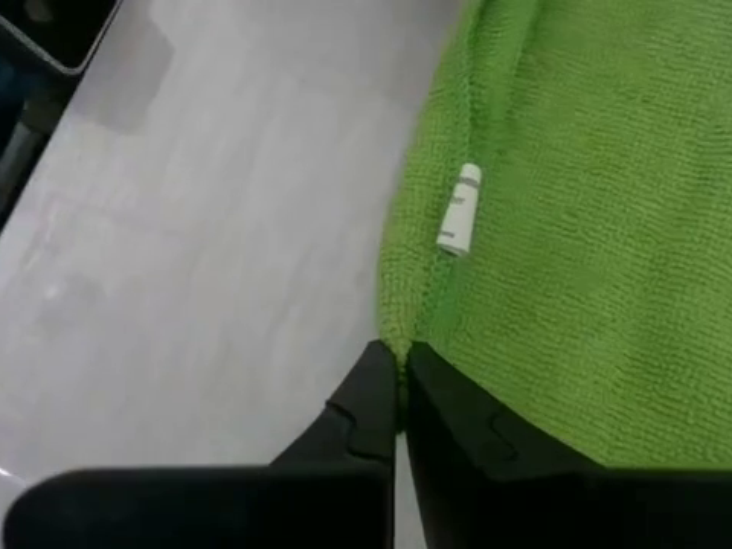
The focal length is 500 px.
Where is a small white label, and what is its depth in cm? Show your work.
Location: (461, 206)
Edges: (451, 254), (467, 163)
Span in pixels = √((467 − 451)² + (254 − 163)²) = 92 px
True span ≈ 2.5 cm
Distance from the camera = focal length × true span ÷ span in pixels = 500 × 2.5 ÷ 92 = 13.6 cm
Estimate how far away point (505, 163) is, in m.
0.137
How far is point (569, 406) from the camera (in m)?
0.115
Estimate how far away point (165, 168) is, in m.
0.172
